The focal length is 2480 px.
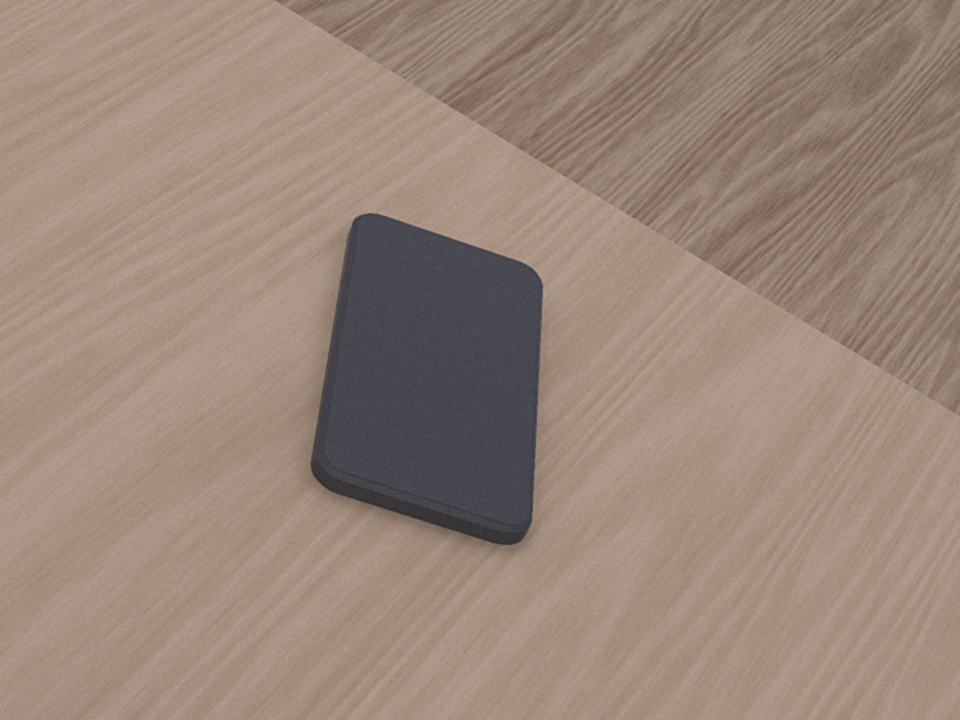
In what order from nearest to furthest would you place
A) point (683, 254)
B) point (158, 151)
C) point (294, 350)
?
point (294, 350) → point (158, 151) → point (683, 254)

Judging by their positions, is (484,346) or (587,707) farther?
(484,346)

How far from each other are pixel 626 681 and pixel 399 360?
13.2 centimetres

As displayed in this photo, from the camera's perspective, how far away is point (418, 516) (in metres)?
0.734

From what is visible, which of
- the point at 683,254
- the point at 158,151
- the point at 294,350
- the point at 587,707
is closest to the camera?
the point at 587,707

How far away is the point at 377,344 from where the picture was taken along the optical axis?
782 millimetres

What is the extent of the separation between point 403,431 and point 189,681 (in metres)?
0.130

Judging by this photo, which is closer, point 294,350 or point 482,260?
point 294,350

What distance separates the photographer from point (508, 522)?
737mm

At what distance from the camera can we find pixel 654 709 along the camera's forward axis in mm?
710

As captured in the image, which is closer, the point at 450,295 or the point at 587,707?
the point at 587,707

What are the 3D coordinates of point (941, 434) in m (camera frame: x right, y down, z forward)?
(0.163, 0.026, 0.875)

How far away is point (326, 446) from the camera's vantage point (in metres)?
0.734

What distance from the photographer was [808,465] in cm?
83.1

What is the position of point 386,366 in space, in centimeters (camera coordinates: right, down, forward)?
(-2.9, 0.2, 77.5)

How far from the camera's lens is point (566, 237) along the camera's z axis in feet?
2.906

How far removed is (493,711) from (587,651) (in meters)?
0.045

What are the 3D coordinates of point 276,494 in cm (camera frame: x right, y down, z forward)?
(-5.9, 3.9, 72.2)

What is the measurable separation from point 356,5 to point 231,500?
6.910ft

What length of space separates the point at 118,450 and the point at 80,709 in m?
0.103

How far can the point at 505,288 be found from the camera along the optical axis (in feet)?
2.729

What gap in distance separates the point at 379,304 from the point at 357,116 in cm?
12.2

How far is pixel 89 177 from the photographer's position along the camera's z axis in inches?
31.87
